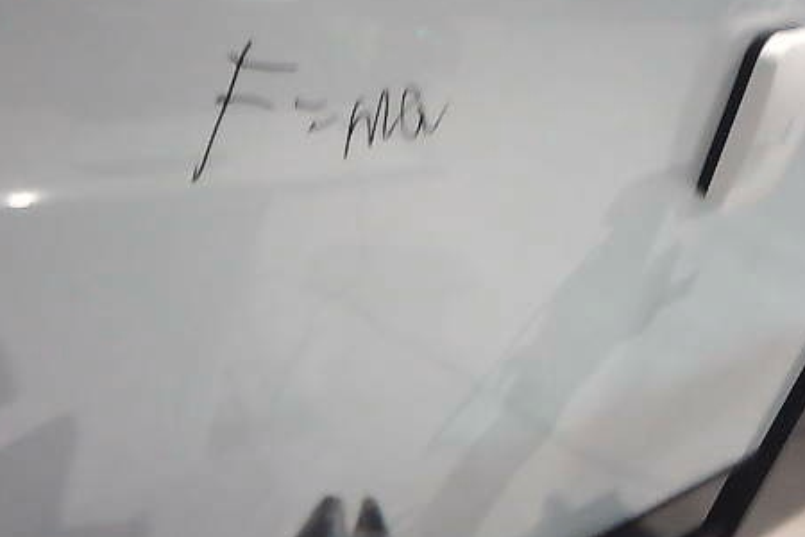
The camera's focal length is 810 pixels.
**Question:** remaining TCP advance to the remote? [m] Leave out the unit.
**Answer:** remote not visible

